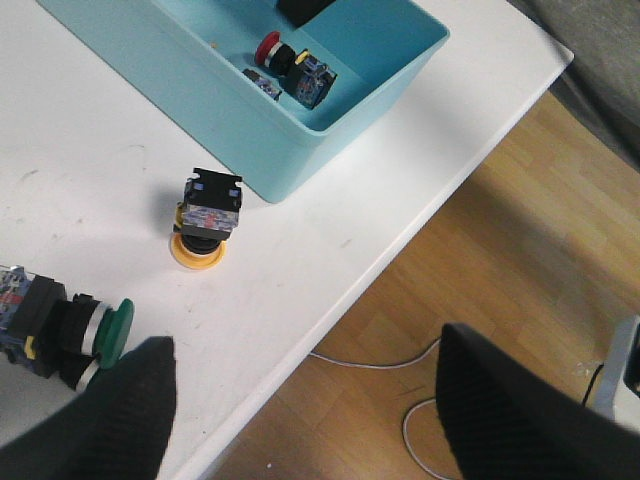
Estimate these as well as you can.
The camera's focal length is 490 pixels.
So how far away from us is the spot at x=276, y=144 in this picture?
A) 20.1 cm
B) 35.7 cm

B

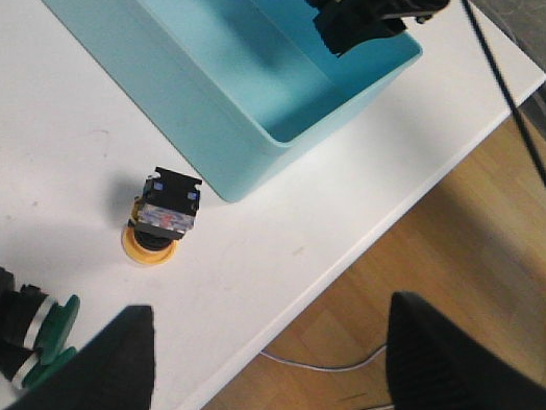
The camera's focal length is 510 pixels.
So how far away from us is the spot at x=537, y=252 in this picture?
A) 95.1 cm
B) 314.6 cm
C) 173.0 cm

C

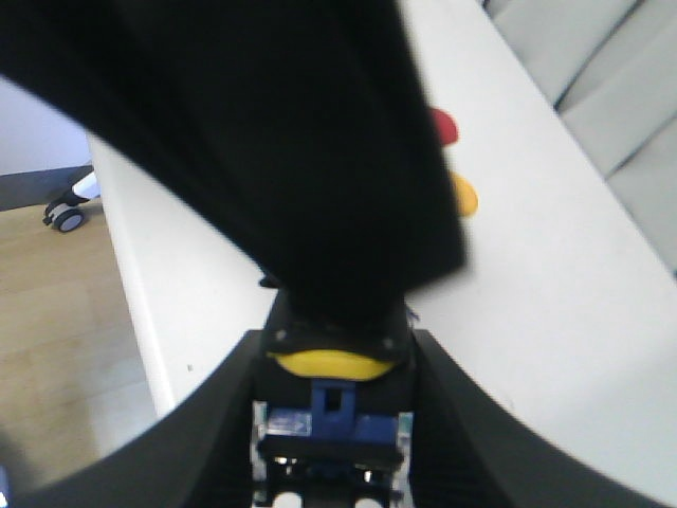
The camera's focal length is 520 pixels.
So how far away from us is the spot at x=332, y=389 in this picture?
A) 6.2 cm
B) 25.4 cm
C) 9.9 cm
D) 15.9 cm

C

